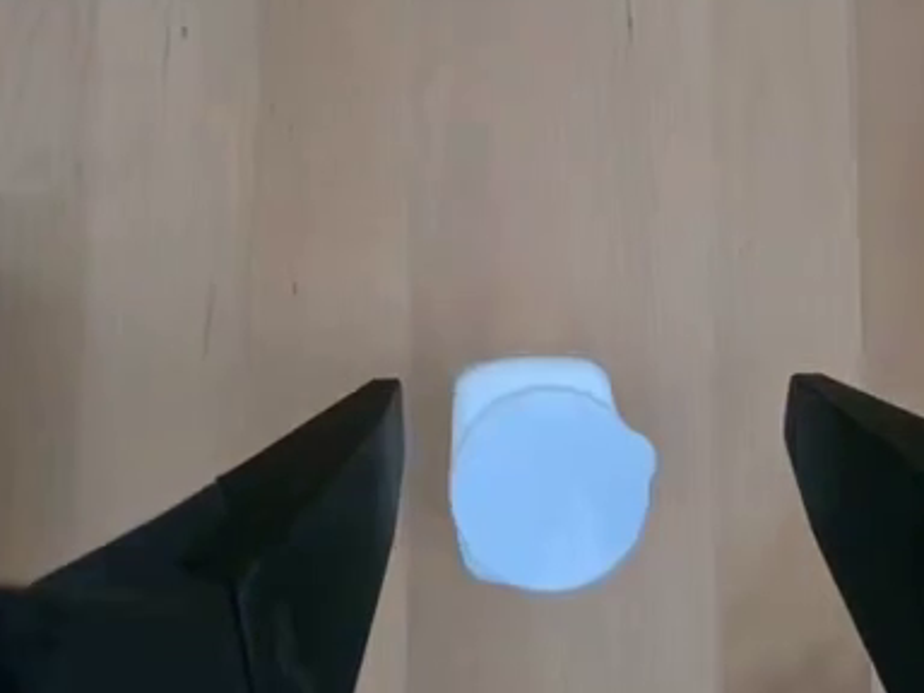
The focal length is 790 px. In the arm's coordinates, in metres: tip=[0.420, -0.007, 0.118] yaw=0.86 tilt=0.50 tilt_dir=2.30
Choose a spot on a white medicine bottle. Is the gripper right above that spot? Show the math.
White medicine bottle: pixel (549, 470)
Going straight down, the gripper lands at: (569, 410)
Error right in the picture ≈ -0.004 m
Error up in the picture ≈ -0.012 m
Picture right, in the arm's axes = (cos(yaw), sin(yaw)) = (cos(0.86), sin(0.86)) = (0.652, 0.758)
Picture up, in the arm's axes = (-sin(yaw), cos(yaw)) = (-0.758, 0.652)
Move = error right × picture right + error up × picture up = -0.004 × (0.652, 0.758) + (-0.012) × (-0.758, 0.652) = (0.006, -0.011) m
Target = tip + move = (0.420, -0.007) + (0.006, -0.011) = (0.426, -0.018) m
Length of the move = √(0.006² + (-0.011)²) = 0.013 m
Lined up (within 0.02 m)? 0.013 < 0.02, so yes
